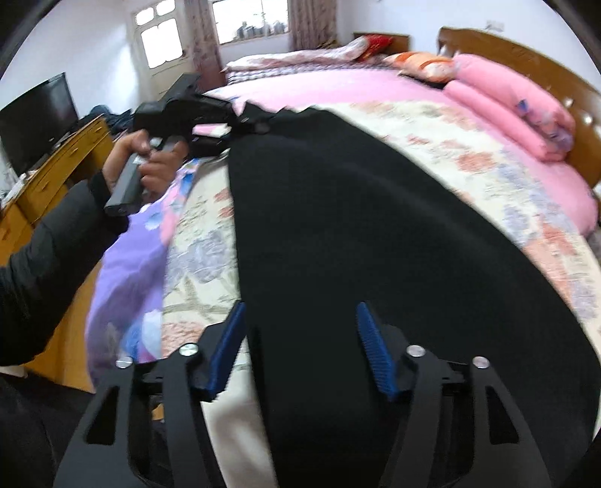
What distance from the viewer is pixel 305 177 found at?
21.8cm

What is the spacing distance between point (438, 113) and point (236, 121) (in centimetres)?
43.8

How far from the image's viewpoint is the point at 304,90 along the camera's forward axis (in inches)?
33.45

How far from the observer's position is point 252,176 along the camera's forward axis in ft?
0.770

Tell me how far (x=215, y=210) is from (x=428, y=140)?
34.5cm

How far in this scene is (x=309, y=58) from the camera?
77.59 inches

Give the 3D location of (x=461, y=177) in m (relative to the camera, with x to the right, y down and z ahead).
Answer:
(0.217, -0.097, 0.248)

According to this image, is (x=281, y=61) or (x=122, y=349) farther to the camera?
(x=281, y=61)

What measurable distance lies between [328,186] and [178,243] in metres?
0.158

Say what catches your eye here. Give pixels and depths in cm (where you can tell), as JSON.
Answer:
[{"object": "headboard", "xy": [526, 56]}, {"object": "bed", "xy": [533, 210]}, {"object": "floral quilt", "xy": [470, 150], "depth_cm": 29.4}]

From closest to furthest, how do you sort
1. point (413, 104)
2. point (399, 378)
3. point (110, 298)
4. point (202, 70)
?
point (399, 378) < point (110, 298) < point (413, 104) < point (202, 70)

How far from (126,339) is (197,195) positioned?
0.755 ft

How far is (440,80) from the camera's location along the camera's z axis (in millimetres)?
885

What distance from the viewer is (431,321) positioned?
12.2cm

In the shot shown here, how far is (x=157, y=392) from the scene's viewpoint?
0.188 ft

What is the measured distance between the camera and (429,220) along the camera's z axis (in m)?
0.172

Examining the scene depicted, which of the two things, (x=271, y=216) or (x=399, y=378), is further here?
(x=271, y=216)

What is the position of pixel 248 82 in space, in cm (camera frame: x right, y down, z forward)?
(-33.3, -104.4, 114.9)
